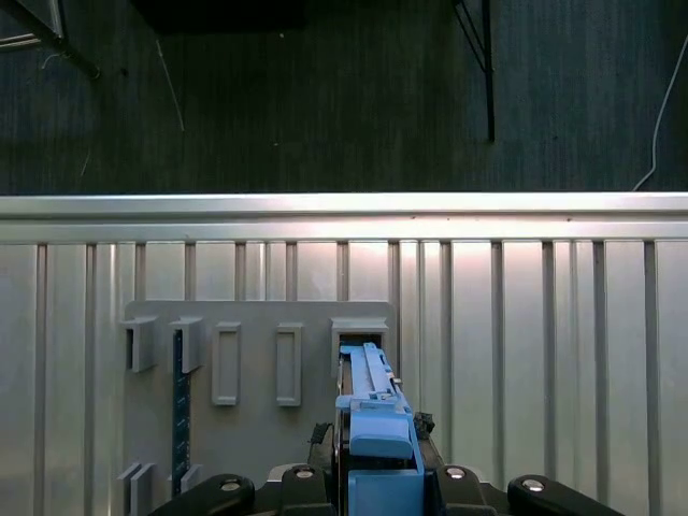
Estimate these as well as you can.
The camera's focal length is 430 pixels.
How far from the camera would you say the surface at (448, 173) is?

114.8 centimetres

Check whether the surface at (612, 116) lies at a greater depth than the surface at (91, 366). Reply YES or NO.

YES

From this vantage point, how far off is the surface at (140, 174)?

115.7 centimetres

Checking: how far is the surface at (578, 140) from my camera right now?

115.8 centimetres

Estimate how far the surface at (140, 174) lies from the surface at (578, 140) in the physical scene.

120.7 centimetres

how far away is the surface at (251, 112) from the camera in this shot

116.0 centimetres

Estimate, in the real 3D scene, the distance from the surface at (612, 116) to the surface at (448, 173).

48.7 centimetres

